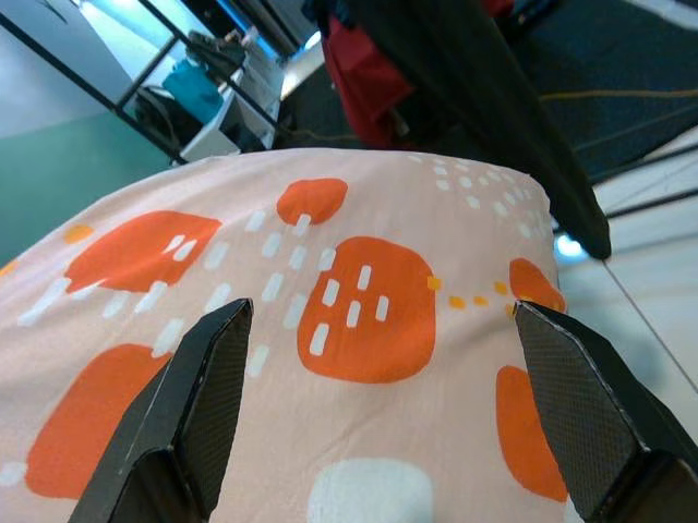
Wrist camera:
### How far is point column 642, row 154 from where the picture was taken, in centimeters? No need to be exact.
102 cm.

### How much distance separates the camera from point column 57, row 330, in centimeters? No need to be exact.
20 cm.

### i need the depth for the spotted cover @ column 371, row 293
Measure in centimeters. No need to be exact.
23 cm.

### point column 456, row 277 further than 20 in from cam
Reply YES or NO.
NO.

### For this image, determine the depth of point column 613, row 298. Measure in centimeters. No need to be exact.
86 cm.

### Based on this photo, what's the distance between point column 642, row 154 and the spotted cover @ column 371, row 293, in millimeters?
1058 mm.

